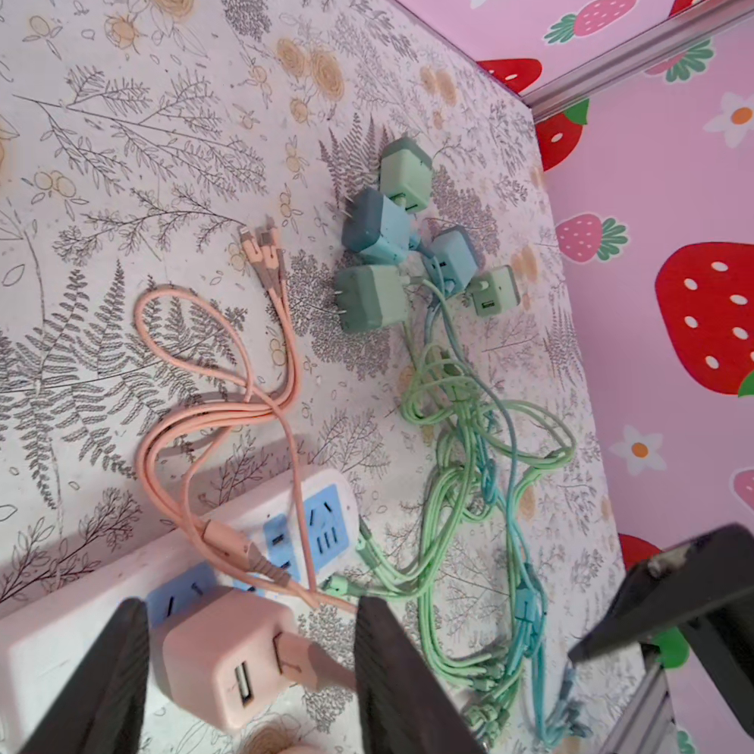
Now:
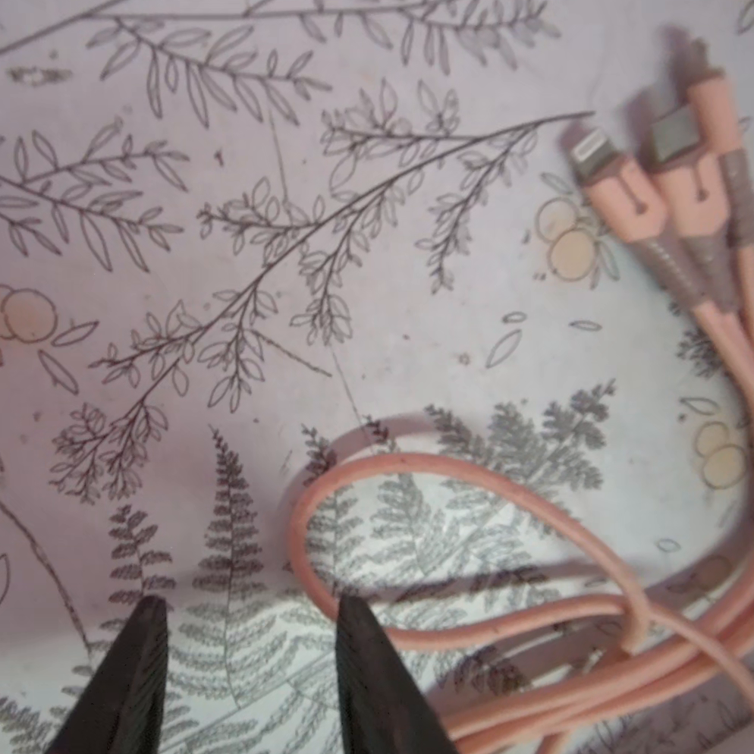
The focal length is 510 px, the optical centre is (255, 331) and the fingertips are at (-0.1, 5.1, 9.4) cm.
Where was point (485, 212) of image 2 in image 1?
[214, 236]
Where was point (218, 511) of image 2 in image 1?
[111, 289]
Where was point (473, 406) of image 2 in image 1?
[204, 295]
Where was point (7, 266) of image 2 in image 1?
[63, 168]
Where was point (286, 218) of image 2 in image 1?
[156, 204]
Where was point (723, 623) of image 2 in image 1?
[277, 403]
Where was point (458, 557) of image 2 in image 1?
[192, 350]
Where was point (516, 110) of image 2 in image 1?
[225, 212]
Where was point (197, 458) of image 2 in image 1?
[109, 265]
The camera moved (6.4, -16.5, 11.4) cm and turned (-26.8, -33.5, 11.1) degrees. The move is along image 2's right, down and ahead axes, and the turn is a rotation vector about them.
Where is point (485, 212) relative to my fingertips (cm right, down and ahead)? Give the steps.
Same point in image 1: (214, 236)
Lens distortion: small
Without the rotation = (214, 236) rotated by (26.8, 33.5, -11.1) degrees = (515, -126)
Shift in y = -126 - 212 = -338 px
Pixels from centre = -126 - 331 = -457 px
Depth = (focal length * move down - pixels from centre * move ahead) / shift = (510 * (-16.5) - (-457) * 11.4) / (-338) = (-8415 - (-5209.8)) / (-338) = -3205.2 / (-338) = 9.5 cm
Right of the camera = (x - centre x) * depth / focal length = (485 - 255) * 9.5 / 510 = 4.3 cm
Down from the camera = (y - centre y) * depth / focal length = (212 - 331) * 9.5 / 510 = -2.2 cm
From the fingertips = (right, down, depth) - fingertips = (4.3, -2.2, 9.5) - (-0.1, 5.1, 9.4) = (4.4, -7.3, 0.1) cm
Between the fingers? no
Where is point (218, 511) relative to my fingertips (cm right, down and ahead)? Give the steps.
Same point in image 1: (111, 289)
Lens distortion: small
Without the rotation = (111, 289) rotated by (26.8, 33.5, -11.1) degrees = (390, 15)
Shift in y = 15 - 511 = -496 px
Pixels from centre = 15 - 331 = -316 px
Depth = (focal length * move down - pixels from centre * move ahead) / shift = (510 * (-16.5) - (-316) * 11.4) / (-496) = (-8415 - (-3602.4)) / (-496) = -4812.6 / (-496) = 9.7 cm
Right of the camera: about -0.7 cm
Down from the camera: about 3.2 cm
From the fingertips = (right, down, depth) - fingertips = (-0.7, 3.2, 9.7) - (-0.1, 5.1, 9.4) = (-0.6, -1.9, 0.3) cm
Between the fingers? maybe
